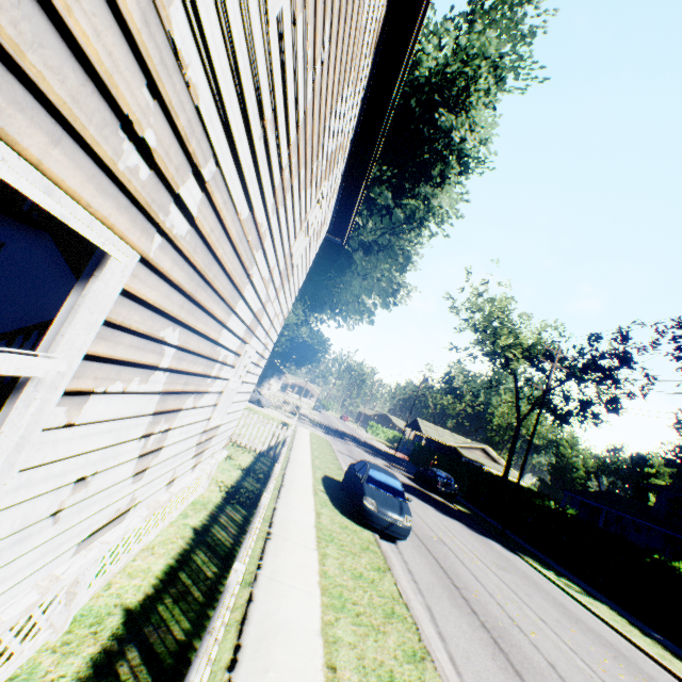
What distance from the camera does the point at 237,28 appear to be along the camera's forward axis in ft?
7.00

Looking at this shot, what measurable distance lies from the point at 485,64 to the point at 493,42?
111 centimetres

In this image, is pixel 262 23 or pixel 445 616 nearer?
pixel 262 23

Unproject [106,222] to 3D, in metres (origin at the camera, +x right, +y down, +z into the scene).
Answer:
(-1.22, -0.62, 1.77)

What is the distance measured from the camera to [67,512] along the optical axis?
2598 millimetres

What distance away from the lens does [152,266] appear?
2.33 metres

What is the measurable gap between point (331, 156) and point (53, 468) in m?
6.14

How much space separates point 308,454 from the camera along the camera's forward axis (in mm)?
18969

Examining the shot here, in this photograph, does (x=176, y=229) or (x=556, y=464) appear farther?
(x=556, y=464)

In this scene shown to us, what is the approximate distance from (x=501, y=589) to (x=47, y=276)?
1561cm

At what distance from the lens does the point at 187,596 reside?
473 cm

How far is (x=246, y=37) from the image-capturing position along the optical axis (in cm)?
227

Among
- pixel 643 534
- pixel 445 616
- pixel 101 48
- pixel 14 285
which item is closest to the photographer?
pixel 101 48

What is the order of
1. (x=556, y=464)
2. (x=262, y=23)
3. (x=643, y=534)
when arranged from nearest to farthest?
(x=262, y=23)
(x=643, y=534)
(x=556, y=464)

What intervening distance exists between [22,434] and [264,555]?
579 centimetres

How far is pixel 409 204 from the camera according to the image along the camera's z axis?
80.0 ft

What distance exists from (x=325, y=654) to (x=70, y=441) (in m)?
4.52

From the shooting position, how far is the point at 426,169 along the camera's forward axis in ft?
58.4

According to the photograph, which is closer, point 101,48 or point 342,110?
point 101,48

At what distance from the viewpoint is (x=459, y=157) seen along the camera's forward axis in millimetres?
17188

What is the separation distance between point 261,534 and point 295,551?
2.62ft

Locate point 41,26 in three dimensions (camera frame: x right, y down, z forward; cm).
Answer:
(-101, -106, 114)

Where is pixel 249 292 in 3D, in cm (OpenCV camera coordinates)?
(-130, -69, 486)
